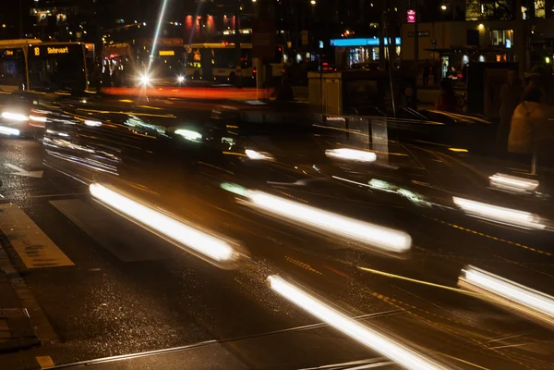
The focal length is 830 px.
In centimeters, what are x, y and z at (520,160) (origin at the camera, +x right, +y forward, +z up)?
(468, 1605, 47)

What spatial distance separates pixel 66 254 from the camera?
988 centimetres

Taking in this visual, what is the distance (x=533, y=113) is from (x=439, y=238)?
11.0 ft

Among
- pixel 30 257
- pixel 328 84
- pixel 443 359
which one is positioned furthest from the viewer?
pixel 328 84

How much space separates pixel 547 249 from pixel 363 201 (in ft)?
13.0

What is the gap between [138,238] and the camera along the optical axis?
1077cm

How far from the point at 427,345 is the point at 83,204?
27.5ft

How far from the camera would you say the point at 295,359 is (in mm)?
6055

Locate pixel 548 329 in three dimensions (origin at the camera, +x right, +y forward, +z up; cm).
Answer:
(212, 652, -113)

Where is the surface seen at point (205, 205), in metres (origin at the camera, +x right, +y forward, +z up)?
(-1.11, 12.95, -0.32)

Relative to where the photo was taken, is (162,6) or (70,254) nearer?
(70,254)

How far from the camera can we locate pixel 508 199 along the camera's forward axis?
12953 mm

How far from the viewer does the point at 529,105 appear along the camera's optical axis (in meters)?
12.6

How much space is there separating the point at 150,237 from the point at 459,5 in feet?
231

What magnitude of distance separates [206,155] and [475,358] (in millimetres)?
14000

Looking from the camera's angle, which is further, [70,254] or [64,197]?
[64,197]

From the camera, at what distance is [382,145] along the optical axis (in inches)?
773

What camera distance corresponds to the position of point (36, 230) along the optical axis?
11.3 m

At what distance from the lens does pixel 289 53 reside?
6650cm

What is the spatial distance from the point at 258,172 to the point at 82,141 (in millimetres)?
10130

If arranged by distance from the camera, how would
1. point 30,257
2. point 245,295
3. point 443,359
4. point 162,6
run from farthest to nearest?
point 162,6 → point 30,257 → point 245,295 → point 443,359

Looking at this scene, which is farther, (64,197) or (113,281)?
(64,197)

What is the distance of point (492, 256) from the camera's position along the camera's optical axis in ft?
30.4
